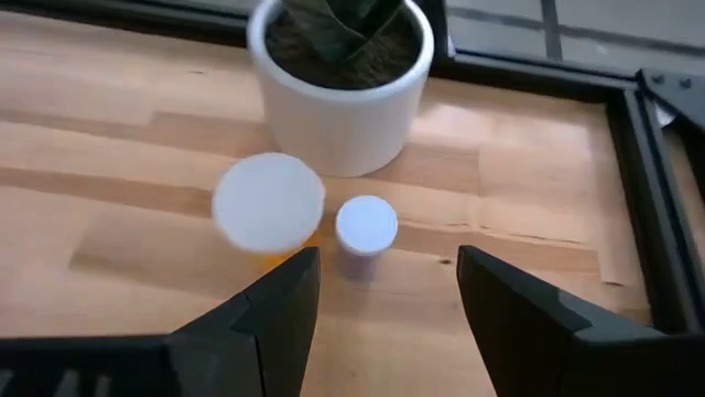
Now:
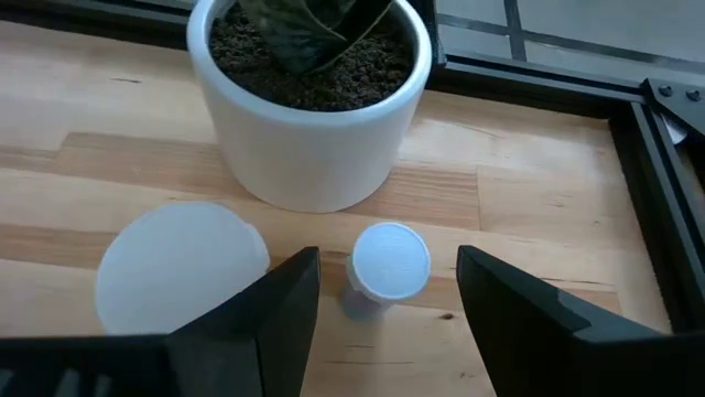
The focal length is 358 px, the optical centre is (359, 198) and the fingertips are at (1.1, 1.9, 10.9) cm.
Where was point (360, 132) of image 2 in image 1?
[373, 109]
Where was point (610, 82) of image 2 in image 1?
[608, 71]
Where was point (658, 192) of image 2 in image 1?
[640, 168]
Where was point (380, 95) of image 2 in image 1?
[390, 79]
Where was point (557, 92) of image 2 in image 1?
[556, 81]
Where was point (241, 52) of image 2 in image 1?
[290, 47]
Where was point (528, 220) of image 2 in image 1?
[522, 189]
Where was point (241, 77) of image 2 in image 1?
[287, 65]
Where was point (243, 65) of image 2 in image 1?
[291, 56]
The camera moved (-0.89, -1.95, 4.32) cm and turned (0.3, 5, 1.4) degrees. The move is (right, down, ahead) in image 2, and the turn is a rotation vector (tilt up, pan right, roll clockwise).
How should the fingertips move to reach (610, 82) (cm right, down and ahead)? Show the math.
In image 1: (608, 71)
Lens distortion: small
With the camera's turn undone = (608, 71) rotated by (-0.3, -5, -1.4) degrees = (561, 74)
Shift in x = 561 - 610 = -49 px
Pixels from centre = 561 - 359 = 202 px
Depth = (focal length * move right - pixels from centre * move ahead) / shift = (358 * (-0.89) - 202 * 4.32) / (-49) = (-318.62 - 872.64) / (-49) = -1191.26 / (-49) = 24.3 cm
Right of the camera: about 17.3 cm
Down from the camera: about -8.0 cm
Offset = (right, down, depth) - fingertips = (17.3, -8.0, 24.3) - (1.1, 1.9, 10.9) = (16.2, -9.9, 13.4) cm
Would closing now pinch that exact spot? no
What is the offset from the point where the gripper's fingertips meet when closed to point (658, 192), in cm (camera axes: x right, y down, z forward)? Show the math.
In image 1: (640, 168)
Lens distortion: small
With the camera's turn undone = (640, 168) rotated by (-0.3, -5, -1.4) degrees = (592, 166)
Shift in x = 592 - 658 = -66 px
Pixels from centre = 592 - 359 = 233 px
Depth = (focal length * move right - pixels from centre * move ahead) / shift = (358 * (-0.89) - 233 * 4.32) / (-66) = (-318.62 - 1006.56) / (-66) = -1325.18 / (-66) = 20.1 cm
Right of the camera: about 17.0 cm
Down from the camera: about -0.3 cm
Offset = (right, down, depth) - fingertips = (17.0, -0.3, 20.1) - (1.1, 1.9, 10.9) = (15.9, -2.2, 9.2) cm
Would closing now pinch that exact spot? no
